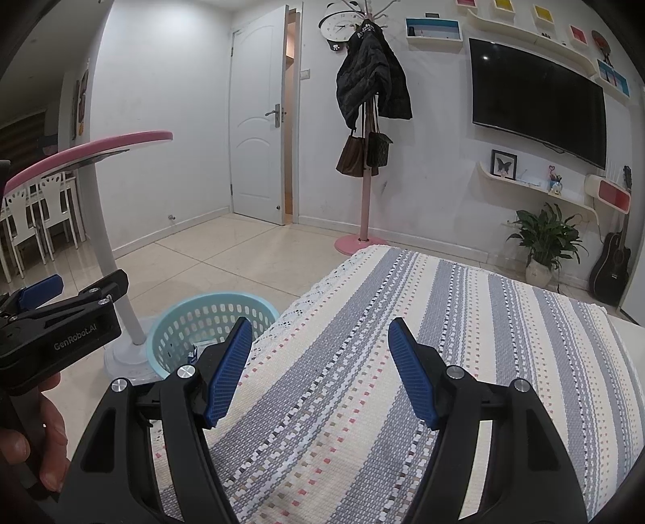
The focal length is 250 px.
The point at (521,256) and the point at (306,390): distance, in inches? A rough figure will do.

I'd say 69 inches.

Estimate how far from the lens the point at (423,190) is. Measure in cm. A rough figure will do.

About 152 centimetres.

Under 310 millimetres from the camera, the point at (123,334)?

No.

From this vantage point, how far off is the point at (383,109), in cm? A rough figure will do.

Roughly 125 centimetres from the viewpoint.

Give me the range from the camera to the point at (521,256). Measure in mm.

Approximately 1299 millimetres.

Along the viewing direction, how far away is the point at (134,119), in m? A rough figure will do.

Looks like 1.24 metres.

